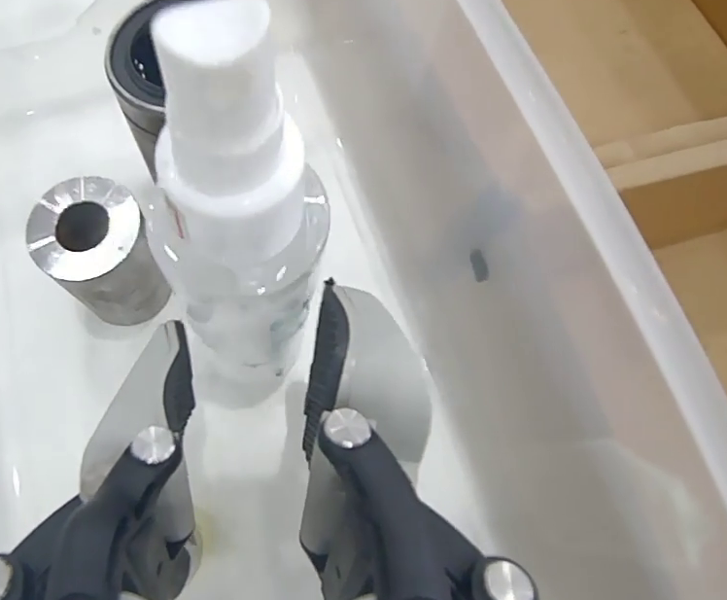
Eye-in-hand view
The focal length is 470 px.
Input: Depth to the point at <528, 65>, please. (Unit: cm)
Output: 11.6 cm
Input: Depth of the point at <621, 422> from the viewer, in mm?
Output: 108 mm
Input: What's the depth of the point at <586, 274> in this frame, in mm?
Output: 107 mm
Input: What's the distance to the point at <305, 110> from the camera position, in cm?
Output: 22.1 cm
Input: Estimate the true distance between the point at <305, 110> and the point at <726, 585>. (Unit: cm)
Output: 21.5 cm
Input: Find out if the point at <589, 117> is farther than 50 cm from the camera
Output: no
